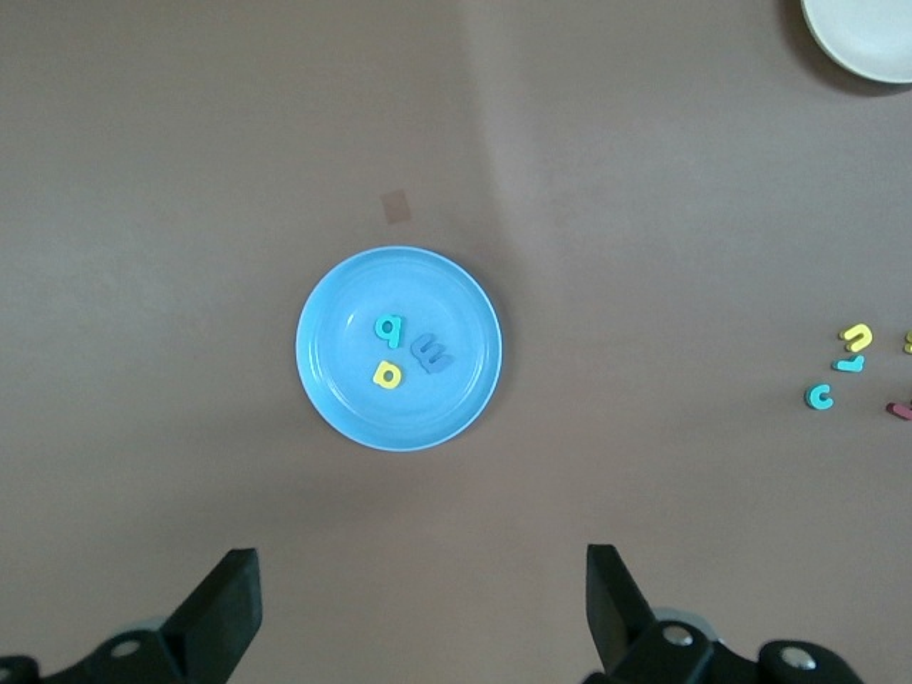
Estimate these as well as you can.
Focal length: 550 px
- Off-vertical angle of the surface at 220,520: 90°
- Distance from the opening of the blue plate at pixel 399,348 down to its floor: 19 mm
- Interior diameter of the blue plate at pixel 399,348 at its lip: 186 mm
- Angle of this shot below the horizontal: 84°
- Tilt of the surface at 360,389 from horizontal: 4°
